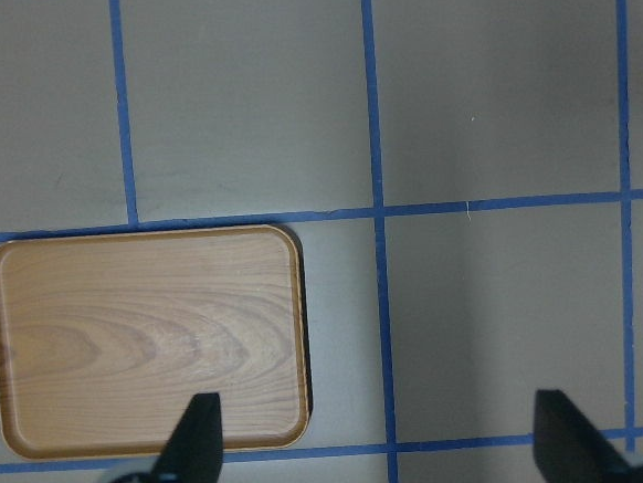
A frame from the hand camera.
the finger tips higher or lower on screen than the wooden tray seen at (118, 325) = lower
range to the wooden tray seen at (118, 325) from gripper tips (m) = 0.423
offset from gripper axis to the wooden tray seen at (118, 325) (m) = left 0.229 and down 0.086
